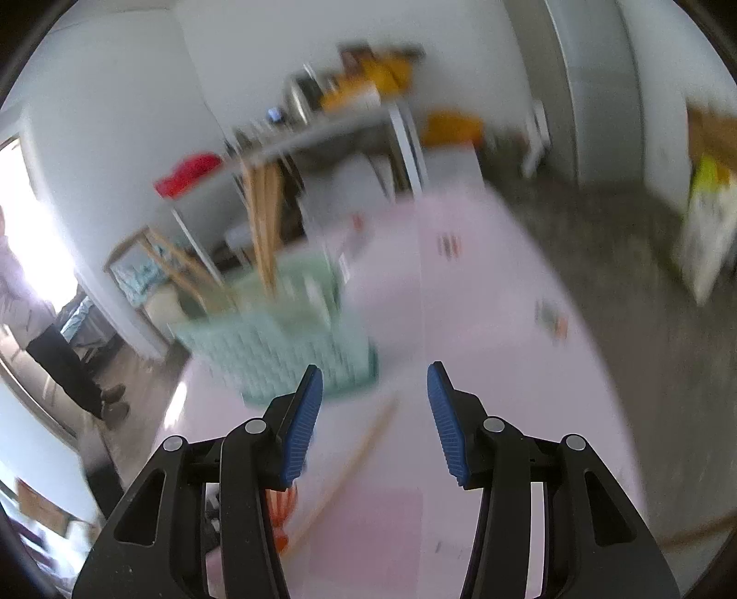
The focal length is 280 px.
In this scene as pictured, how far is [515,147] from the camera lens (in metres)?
1.467

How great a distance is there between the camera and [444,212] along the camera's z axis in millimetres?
505

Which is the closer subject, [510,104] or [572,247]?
[572,247]

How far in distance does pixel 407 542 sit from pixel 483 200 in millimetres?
542

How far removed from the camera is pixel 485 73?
1345 mm

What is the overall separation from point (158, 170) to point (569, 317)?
218.8 cm

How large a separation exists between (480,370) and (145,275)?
1479mm

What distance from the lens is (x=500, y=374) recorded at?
0.779 feet

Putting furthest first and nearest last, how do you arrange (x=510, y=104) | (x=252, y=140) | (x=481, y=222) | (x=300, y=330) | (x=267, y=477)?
(x=510, y=104) → (x=252, y=140) → (x=481, y=222) → (x=300, y=330) → (x=267, y=477)

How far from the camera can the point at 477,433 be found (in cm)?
7.3

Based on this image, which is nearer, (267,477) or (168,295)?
(267,477)

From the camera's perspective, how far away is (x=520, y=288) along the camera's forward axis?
0.307 meters

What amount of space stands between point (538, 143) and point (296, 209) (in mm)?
1623

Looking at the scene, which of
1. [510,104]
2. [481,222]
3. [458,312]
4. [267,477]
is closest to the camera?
[267,477]

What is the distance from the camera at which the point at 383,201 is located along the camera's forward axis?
141.7 centimetres

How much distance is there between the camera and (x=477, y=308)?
309 mm

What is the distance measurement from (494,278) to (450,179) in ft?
4.468

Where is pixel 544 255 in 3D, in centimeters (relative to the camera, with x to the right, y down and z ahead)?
(69.2, -19.5, 102.2)

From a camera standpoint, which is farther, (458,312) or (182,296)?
(458,312)

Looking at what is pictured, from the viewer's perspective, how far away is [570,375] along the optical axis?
8.11 inches

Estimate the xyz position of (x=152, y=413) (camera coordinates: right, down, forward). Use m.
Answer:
(-1.233, 0.606, 1.095)

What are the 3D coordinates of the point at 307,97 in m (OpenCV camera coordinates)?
(-0.251, -0.734, 0.799)

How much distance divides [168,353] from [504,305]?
1.859 metres
